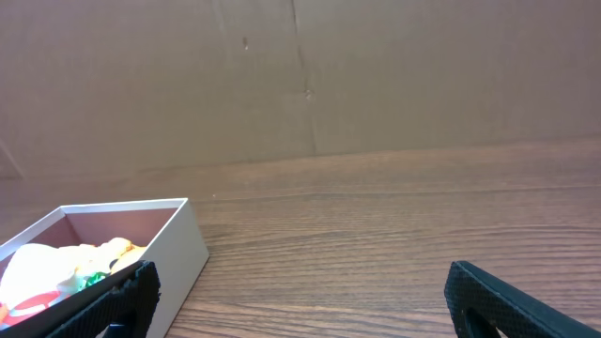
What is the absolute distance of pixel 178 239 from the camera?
33.5 centimetres

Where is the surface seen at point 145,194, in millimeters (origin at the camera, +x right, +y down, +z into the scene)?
(-306, 55, 608)

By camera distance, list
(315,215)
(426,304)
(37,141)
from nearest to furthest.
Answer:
(426,304), (315,215), (37,141)

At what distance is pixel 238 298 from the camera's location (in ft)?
1.091

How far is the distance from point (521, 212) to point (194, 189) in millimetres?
531

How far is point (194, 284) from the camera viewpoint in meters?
0.362

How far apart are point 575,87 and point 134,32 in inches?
31.50

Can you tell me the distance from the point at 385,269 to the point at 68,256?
0.359m

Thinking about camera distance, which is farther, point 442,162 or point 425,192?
point 442,162

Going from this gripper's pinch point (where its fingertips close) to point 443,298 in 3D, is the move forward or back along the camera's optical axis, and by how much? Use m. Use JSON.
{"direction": "forward", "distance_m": 0.197}

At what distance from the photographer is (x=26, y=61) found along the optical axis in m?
0.660

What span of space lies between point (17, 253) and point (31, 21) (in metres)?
0.537

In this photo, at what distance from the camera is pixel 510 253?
1.066ft

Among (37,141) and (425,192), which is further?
(37,141)

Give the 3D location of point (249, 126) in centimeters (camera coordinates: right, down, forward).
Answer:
(-10.2, -8.7, 64.2)

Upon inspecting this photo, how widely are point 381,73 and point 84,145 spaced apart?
70.8 cm

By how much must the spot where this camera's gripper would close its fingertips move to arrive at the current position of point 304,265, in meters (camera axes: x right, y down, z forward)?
(0.008, 0.081, 0.268)

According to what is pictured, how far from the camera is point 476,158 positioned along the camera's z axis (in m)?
0.524

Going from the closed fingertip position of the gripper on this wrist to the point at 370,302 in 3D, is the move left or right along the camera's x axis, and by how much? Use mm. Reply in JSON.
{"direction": "right", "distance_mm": 72}

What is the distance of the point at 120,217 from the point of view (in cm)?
38.7

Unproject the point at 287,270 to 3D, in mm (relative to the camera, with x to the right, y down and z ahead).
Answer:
(-12, 122, 359)

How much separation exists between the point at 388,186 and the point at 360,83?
0.668ft

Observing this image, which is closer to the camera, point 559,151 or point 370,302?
point 370,302

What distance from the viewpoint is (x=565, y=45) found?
0.483 m

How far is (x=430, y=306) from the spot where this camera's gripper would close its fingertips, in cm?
24.8

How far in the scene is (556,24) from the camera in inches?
18.62

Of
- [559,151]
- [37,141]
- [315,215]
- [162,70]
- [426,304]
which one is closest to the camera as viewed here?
[426,304]
